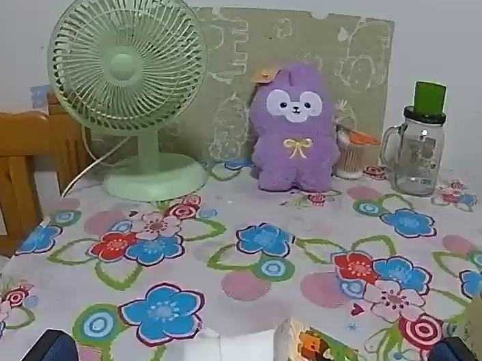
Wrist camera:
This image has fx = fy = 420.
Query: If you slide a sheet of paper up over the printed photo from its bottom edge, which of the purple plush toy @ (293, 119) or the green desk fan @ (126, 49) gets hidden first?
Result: the purple plush toy
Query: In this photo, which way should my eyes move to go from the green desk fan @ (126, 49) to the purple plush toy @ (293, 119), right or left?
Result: right
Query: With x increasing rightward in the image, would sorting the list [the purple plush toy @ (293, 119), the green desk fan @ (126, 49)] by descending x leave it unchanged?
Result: yes
